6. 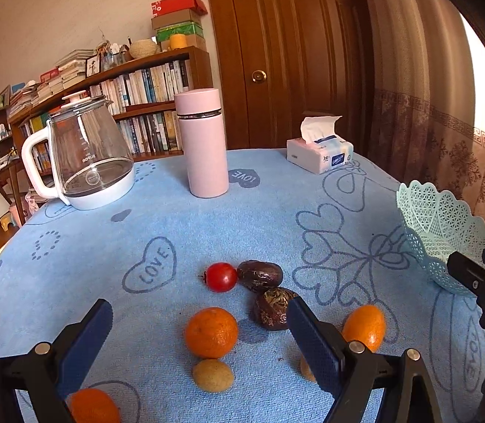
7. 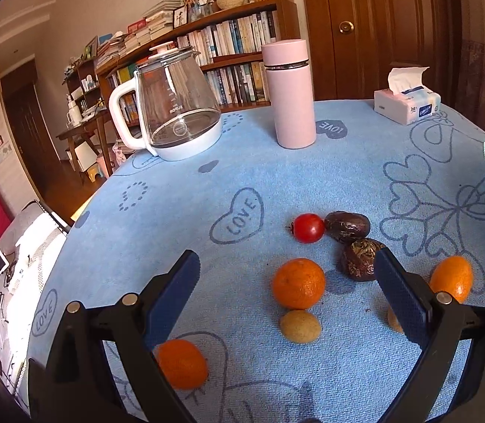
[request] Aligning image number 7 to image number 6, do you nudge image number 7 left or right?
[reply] left
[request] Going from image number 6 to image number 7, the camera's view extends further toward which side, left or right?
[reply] left
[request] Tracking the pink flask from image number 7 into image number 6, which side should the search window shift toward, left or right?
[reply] left
